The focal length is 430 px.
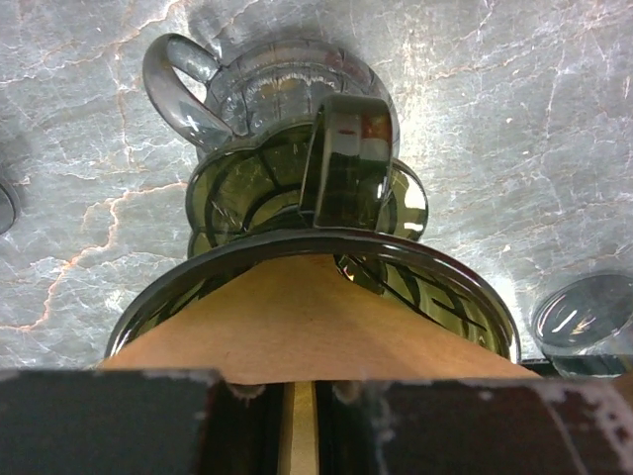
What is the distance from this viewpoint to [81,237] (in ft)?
0.929

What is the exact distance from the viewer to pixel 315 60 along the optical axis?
0.207 meters

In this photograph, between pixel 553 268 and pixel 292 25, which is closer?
pixel 292 25

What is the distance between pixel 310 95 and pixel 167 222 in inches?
5.33

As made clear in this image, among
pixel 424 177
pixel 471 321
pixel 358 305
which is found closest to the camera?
pixel 358 305

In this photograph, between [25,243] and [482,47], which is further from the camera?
[25,243]

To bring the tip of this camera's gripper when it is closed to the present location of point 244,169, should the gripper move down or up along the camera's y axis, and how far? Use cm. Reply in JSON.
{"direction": "up", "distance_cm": 4.4}

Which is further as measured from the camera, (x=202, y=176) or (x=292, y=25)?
(x=292, y=25)

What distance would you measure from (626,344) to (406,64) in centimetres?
27.9

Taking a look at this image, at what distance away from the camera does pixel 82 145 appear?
0.808 ft

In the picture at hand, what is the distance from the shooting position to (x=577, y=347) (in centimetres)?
34.7

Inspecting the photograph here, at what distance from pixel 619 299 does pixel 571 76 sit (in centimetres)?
18.7

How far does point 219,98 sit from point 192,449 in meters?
0.197

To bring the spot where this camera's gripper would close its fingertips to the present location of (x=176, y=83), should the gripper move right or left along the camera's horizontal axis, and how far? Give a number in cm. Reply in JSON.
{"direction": "left", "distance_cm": 4.6}

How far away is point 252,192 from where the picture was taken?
0.511 feet

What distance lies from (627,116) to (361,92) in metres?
0.169

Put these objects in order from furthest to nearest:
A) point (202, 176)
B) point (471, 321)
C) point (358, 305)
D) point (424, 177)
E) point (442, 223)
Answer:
point (442, 223), point (424, 177), point (202, 176), point (471, 321), point (358, 305)

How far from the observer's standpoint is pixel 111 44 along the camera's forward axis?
216mm

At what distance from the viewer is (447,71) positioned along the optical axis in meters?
0.232

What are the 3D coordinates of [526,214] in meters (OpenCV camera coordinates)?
(0.142, -0.016, 0.290)

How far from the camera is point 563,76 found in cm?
23.7

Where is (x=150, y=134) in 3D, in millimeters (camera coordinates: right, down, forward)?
(-96, -60, 244)

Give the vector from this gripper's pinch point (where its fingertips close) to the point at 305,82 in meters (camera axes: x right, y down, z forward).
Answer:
(-0.001, -0.092, 0.053)

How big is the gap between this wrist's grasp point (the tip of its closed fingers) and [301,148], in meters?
0.050

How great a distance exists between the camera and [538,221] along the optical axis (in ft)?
0.962

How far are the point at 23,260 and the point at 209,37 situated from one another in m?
0.205

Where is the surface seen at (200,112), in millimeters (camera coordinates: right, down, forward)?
(-43, -46, 156)
